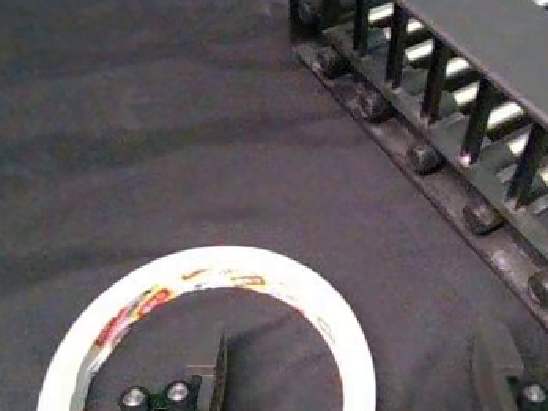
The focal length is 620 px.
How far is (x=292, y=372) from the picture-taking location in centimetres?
18.9

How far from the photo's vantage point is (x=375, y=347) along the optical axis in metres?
0.19

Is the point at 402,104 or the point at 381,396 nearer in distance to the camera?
the point at 381,396

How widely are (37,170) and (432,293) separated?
15.6 centimetres

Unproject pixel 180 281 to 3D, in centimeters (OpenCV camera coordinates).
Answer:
(-3.0, 2.4, 20.5)

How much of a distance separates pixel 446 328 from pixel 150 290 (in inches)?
3.70

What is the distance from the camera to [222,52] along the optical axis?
0.29 m

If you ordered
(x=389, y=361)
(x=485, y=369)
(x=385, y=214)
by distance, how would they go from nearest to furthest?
1. (x=485, y=369)
2. (x=389, y=361)
3. (x=385, y=214)

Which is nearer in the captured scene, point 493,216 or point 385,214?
point 493,216

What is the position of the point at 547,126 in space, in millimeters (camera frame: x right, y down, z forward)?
(60, -17, 130)

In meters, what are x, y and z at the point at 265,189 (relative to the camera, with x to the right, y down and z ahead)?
(-0.003, -0.006, 0.234)

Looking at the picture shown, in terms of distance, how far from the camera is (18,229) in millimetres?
230

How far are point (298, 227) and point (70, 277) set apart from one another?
78 mm

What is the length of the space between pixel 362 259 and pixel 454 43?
0.287 feet

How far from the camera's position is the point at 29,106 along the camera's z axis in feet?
0.89

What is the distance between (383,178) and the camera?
0.23m

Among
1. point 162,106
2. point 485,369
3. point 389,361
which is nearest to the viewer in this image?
point 485,369

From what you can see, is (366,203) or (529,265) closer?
(529,265)

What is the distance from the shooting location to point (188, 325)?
20.2cm

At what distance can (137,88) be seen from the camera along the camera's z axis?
274 mm

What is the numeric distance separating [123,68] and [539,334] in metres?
0.20

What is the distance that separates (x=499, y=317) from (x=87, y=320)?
0.420 ft

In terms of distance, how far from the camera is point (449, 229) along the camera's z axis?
0.22 m
